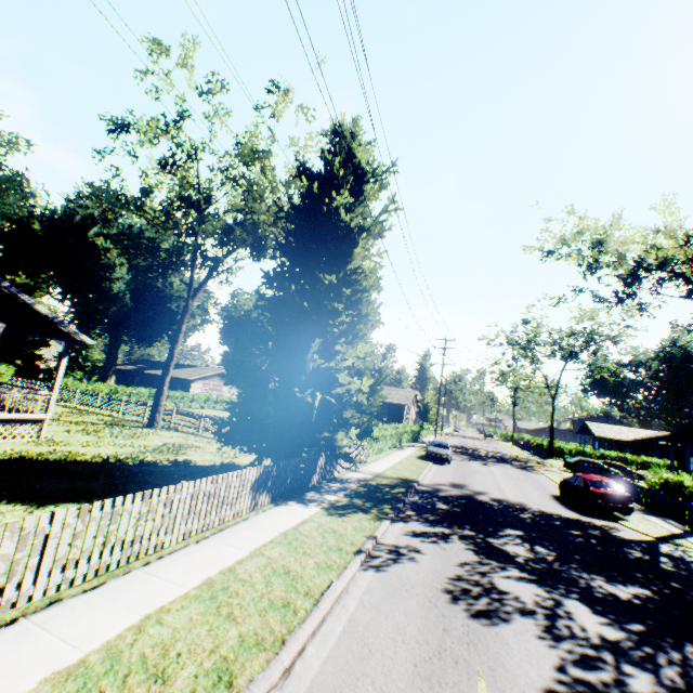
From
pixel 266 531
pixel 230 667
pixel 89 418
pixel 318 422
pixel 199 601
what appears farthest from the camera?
pixel 89 418

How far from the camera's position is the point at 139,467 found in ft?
42.3

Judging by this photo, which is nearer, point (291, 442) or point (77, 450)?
point (291, 442)

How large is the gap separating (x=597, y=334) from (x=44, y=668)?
5758cm

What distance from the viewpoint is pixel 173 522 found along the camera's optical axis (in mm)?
7180

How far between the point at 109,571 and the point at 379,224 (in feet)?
47.0

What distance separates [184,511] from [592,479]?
19425mm

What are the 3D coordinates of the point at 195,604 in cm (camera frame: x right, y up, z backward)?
(-231, -396, -531)

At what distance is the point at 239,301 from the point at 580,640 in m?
68.9

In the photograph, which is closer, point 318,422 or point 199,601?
point 199,601

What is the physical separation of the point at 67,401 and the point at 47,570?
29331mm

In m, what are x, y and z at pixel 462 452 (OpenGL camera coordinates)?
(13.44, -12.19, -40.00)

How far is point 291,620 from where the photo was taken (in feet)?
17.3

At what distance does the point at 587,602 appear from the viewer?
7.54m

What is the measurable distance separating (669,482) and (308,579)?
23.3 m

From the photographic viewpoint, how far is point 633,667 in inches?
219

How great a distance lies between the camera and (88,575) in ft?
18.3

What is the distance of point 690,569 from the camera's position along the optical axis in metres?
10.8

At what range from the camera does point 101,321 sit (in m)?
48.9

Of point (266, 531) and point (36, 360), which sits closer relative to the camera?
point (266, 531)

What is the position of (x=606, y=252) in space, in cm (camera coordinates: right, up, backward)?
(1609, 579, -2141)

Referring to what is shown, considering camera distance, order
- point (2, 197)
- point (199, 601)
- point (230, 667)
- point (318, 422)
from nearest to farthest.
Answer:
point (230, 667) < point (199, 601) < point (318, 422) < point (2, 197)

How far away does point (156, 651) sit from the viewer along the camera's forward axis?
4.30m
